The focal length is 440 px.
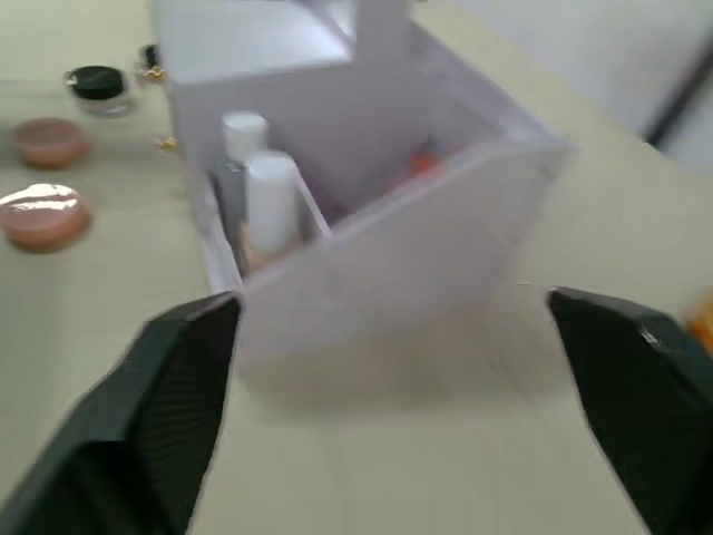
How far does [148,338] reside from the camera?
6.9cm

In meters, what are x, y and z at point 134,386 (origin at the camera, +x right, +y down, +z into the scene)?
(-0.031, 0.017, 0.060)

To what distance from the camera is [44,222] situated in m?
0.302

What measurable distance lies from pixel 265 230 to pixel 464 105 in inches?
6.62

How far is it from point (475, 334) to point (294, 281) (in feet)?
0.453

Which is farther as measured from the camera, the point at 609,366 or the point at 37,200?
the point at 37,200

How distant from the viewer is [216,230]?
252 mm

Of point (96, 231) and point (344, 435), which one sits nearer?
point (344, 435)

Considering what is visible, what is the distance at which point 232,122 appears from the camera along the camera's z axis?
9.18 inches

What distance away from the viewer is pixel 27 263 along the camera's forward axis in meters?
0.290

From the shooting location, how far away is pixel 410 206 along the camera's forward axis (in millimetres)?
217

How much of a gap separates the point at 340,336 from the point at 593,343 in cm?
20.6

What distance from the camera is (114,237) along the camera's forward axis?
31.7cm

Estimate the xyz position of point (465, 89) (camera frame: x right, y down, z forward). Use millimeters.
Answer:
(71, -117, 294)

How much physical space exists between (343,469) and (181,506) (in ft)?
0.576

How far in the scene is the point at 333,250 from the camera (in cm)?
21.9

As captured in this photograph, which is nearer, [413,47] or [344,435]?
[344,435]

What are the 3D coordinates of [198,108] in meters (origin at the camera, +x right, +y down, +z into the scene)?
(-0.094, -0.090, 0.254)

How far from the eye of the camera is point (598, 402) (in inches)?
3.21

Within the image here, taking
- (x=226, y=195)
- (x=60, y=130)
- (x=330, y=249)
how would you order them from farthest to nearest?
(x=60, y=130) > (x=226, y=195) > (x=330, y=249)

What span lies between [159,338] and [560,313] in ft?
0.261

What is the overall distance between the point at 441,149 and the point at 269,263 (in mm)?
169

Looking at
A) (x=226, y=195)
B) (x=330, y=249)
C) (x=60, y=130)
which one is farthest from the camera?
(x=60, y=130)
